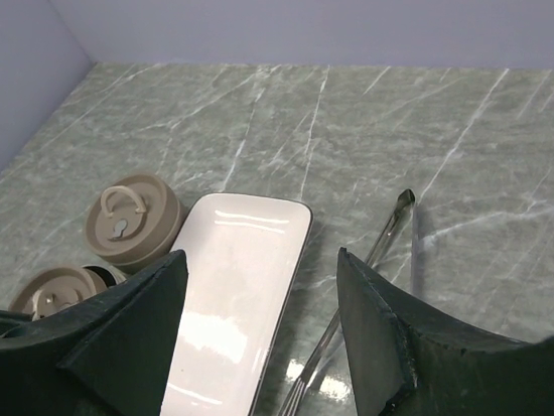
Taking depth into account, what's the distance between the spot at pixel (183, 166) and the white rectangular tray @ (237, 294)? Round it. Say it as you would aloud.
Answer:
twenty-four centimetres
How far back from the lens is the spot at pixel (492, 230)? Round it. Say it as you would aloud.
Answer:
thirty-nine centimetres
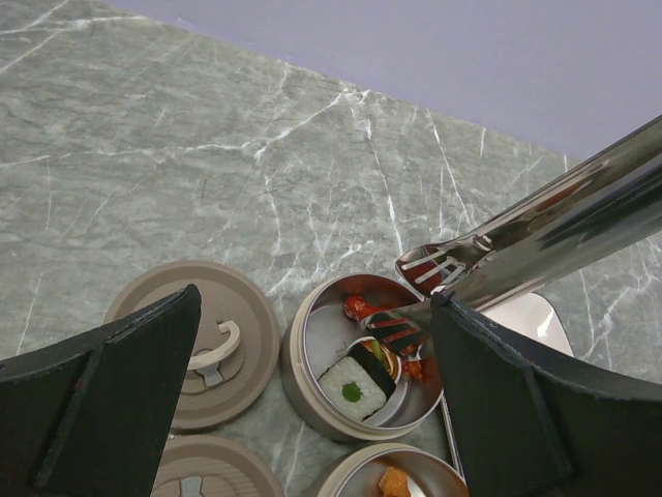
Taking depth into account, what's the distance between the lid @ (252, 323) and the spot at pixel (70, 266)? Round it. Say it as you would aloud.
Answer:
thirteen centimetres
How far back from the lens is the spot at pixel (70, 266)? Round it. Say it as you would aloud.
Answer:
twenty-eight centimetres
